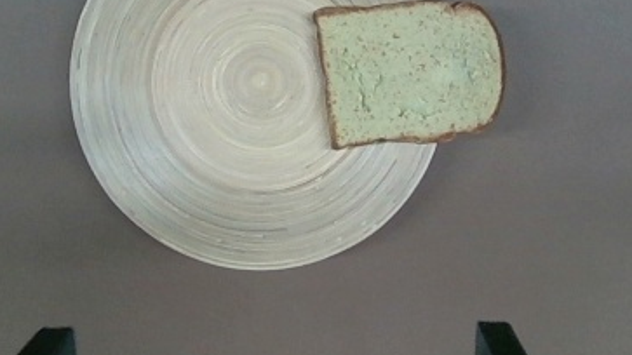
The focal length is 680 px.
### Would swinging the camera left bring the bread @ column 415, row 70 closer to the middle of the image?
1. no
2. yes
1

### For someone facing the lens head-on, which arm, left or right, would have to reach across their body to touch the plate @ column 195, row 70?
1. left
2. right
1

